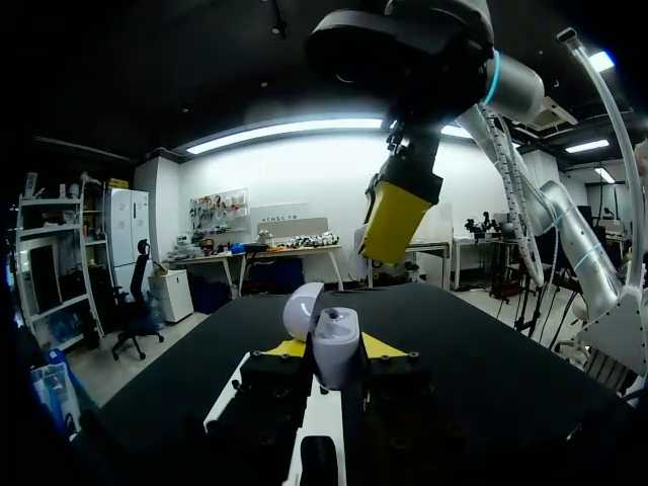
- Compute the depth of the spot at pixel (243, 347) in camera coordinates.
[A] 0.76 metres
[B] 0.52 metres
[C] 0.24 metres
[D] 0.35 metres
- D
- Is the spot at pixel (265, 256) more remote from the camera than the case @ (336, 355)?
[A] No
[B] Yes
- B
- The spot at pixel (195, 105) — depth?
[A] 9.97 metres
[B] 2.21 metres
[C] 4.69 metres
- B
- How far back from the lens is the spot at pixel (268, 180)?
[A] 3.00 metres
[B] 6.21 metres
[C] 1.45 metres
- A
- Of the two, the spot at pixel (460, 414) and the spot at pixel (503, 200), which is closest to the camera?
[A] the spot at pixel (503, 200)
[B] the spot at pixel (460, 414)
- B
